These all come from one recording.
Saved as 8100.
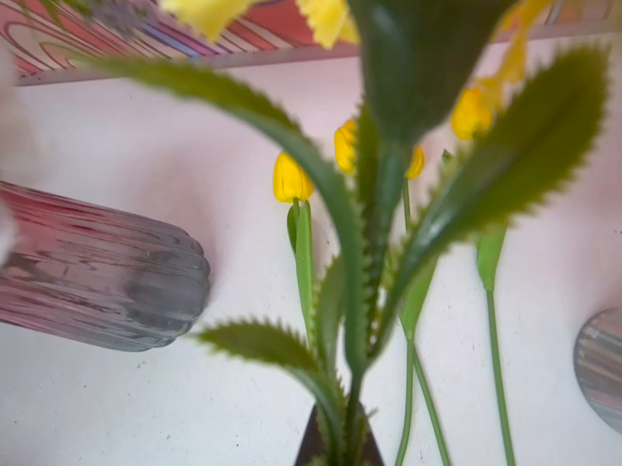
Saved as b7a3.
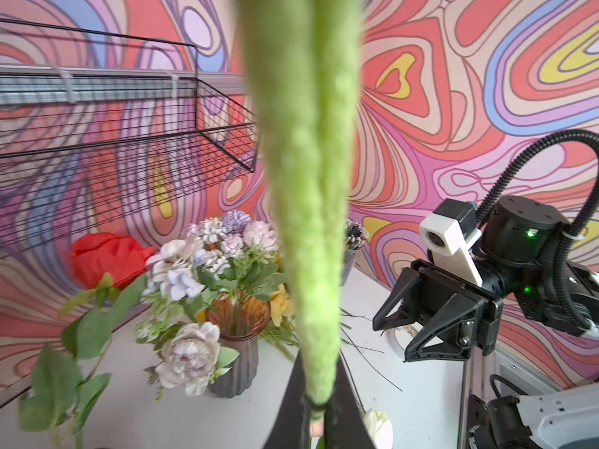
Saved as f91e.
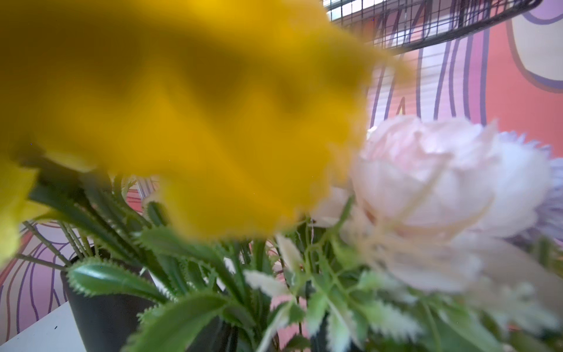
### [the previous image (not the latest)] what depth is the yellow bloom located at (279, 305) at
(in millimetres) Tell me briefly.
561 mm.

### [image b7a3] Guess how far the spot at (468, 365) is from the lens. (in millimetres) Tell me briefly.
Maybe 659 mm.

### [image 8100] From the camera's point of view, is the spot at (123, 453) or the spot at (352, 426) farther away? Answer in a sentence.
The spot at (123, 453) is more distant.

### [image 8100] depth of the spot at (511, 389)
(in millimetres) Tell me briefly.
About 243 mm from the camera.

